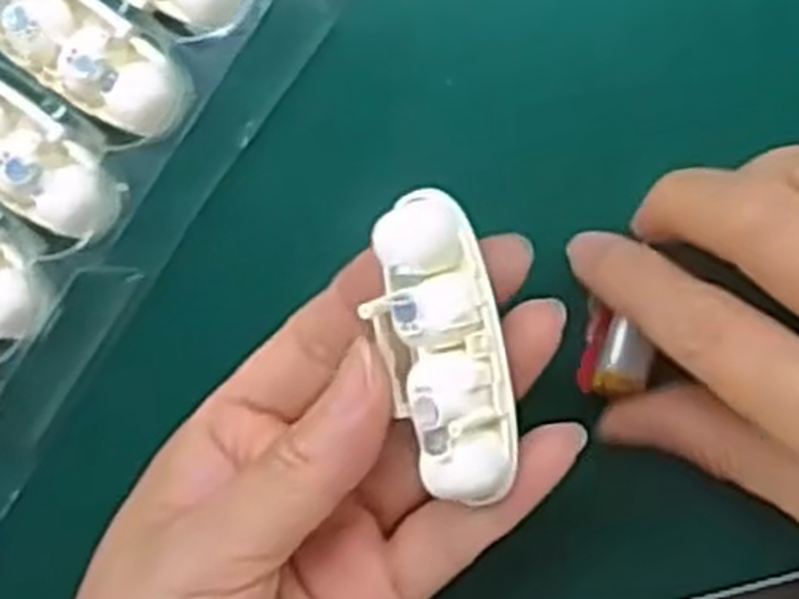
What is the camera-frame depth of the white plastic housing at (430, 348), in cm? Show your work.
Edge pixels: (400, 198), (492, 506)
True size parallel to the image plane ≈ 6.6 cm
Size in pixels = √((492 − 400)² + (506 − 198)²) = 321 px
Focal length ≈ 1140 px
Depth = focal length × true size ÷ size in pixels = 1140 × 6.6 ÷ 321 = 23.4 cm
